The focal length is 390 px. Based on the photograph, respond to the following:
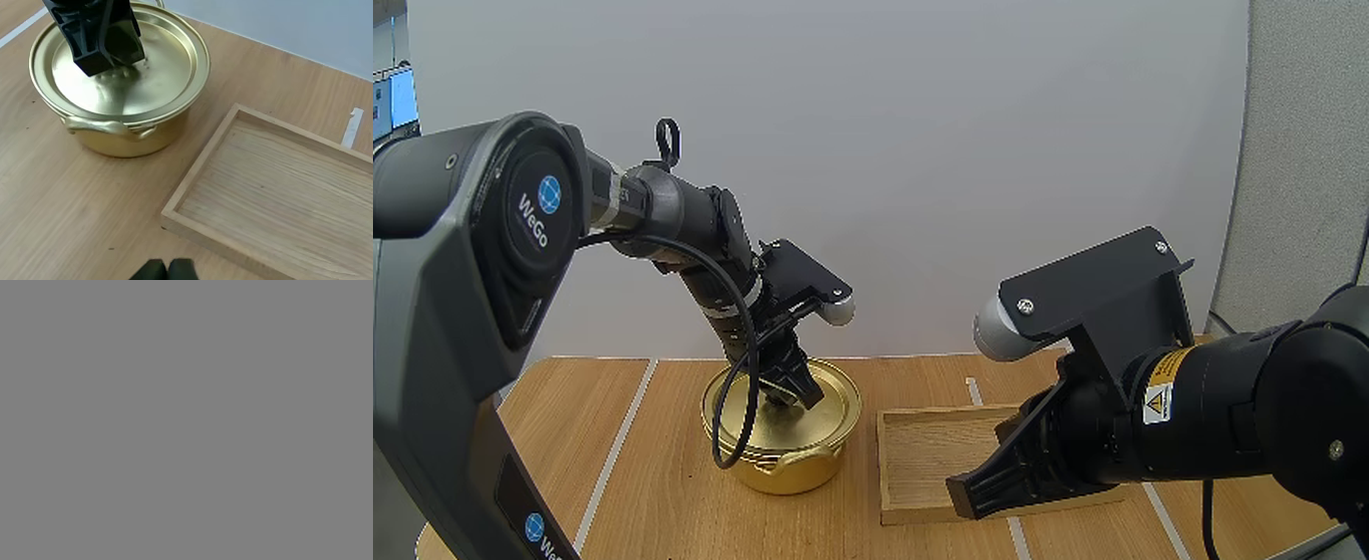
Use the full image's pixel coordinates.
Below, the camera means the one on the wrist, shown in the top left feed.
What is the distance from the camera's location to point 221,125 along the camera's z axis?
0.409m

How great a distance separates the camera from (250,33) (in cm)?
54.2

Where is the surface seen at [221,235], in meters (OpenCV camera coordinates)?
(0.030, 0.082, 0.326)

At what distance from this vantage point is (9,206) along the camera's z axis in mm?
369

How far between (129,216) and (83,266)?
60mm

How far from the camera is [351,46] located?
479 mm

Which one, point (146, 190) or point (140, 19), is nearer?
point (146, 190)

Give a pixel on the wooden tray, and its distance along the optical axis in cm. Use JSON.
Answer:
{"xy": [321, 197], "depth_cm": 36.9}

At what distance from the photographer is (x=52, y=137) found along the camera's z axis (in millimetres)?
424

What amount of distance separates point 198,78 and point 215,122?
77mm

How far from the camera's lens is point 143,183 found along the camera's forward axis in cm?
38.8

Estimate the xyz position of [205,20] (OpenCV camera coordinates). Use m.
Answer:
(0.027, -0.168, 0.563)

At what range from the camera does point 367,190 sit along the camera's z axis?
0.375 m

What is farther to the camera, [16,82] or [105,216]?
[16,82]

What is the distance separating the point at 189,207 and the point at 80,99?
0.457 ft

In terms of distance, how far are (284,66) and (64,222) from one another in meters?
0.330

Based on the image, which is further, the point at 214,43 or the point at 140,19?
the point at 214,43

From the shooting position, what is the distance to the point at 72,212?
36.6cm
